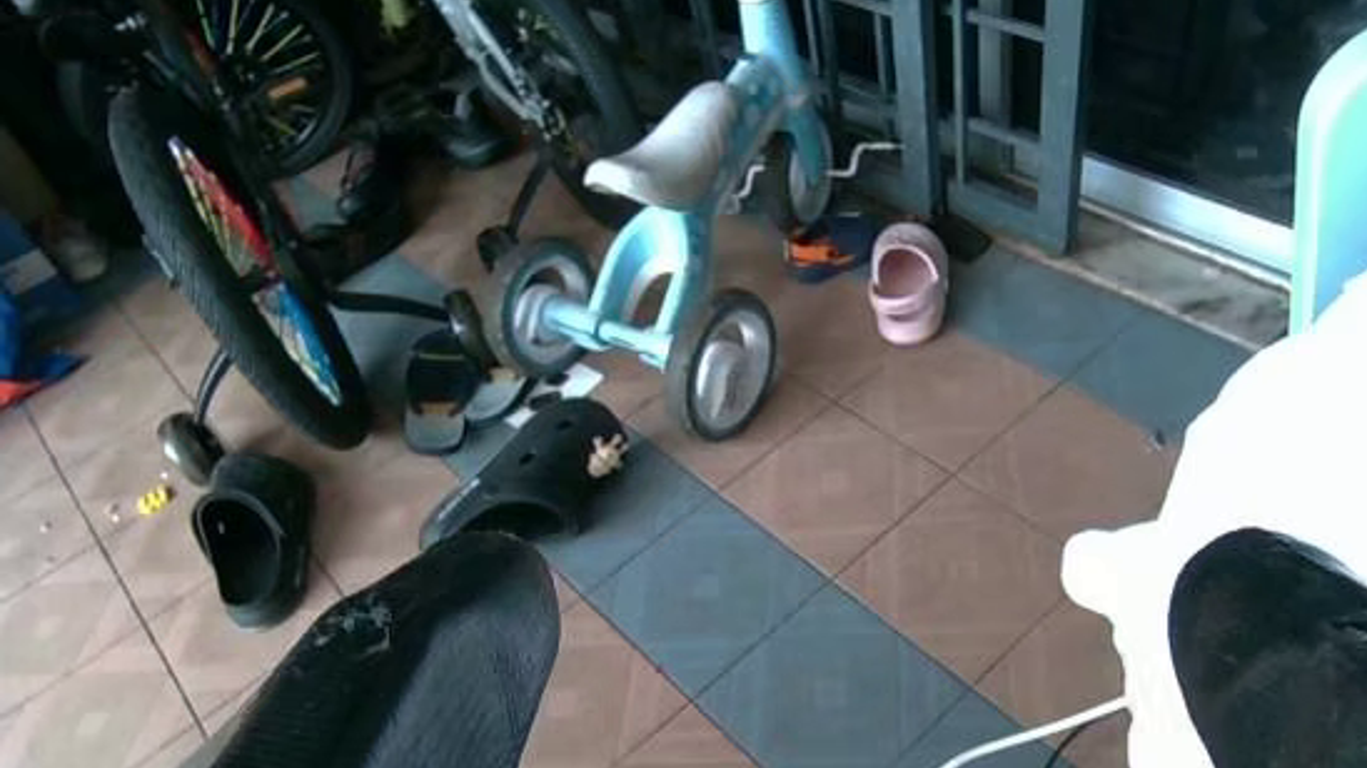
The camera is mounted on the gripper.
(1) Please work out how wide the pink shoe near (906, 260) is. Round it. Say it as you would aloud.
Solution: Four inches
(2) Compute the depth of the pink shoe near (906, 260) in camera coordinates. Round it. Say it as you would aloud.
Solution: Forty-seven inches
